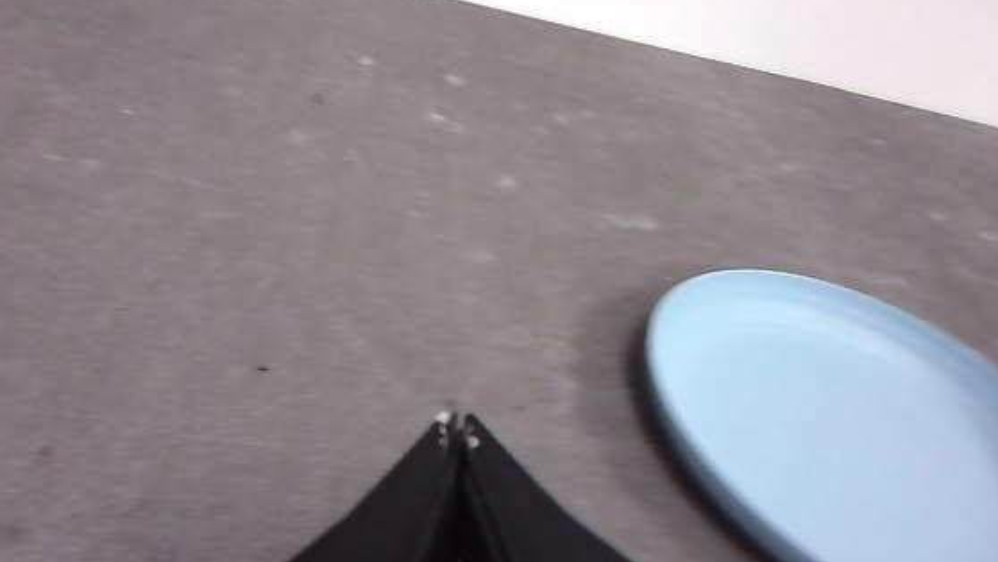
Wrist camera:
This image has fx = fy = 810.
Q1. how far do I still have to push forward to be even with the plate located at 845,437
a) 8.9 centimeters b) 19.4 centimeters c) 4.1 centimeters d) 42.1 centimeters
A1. b

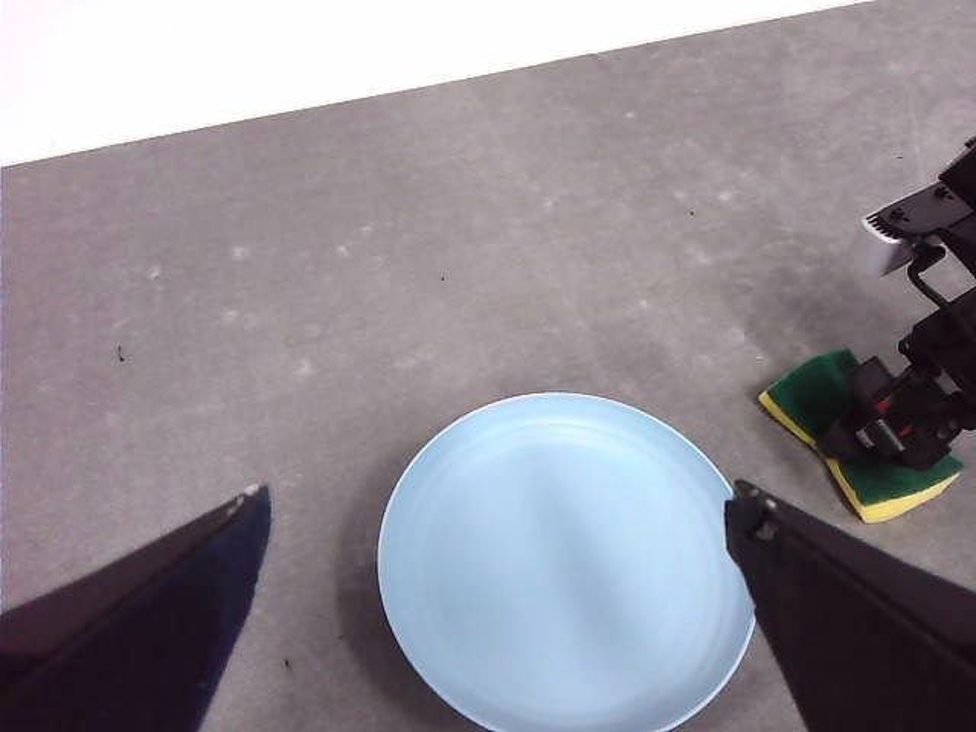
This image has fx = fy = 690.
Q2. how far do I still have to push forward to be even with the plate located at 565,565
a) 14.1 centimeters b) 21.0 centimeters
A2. b

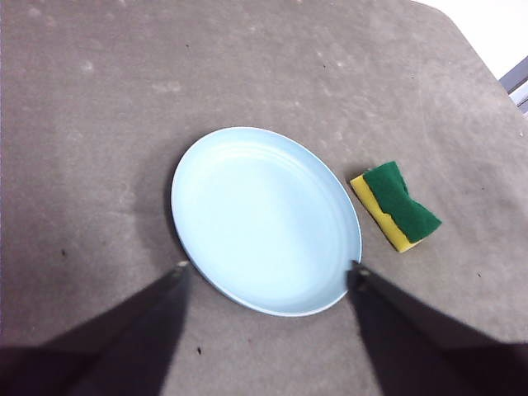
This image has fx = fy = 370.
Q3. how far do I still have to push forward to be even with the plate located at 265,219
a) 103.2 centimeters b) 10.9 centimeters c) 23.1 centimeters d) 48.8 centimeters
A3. c

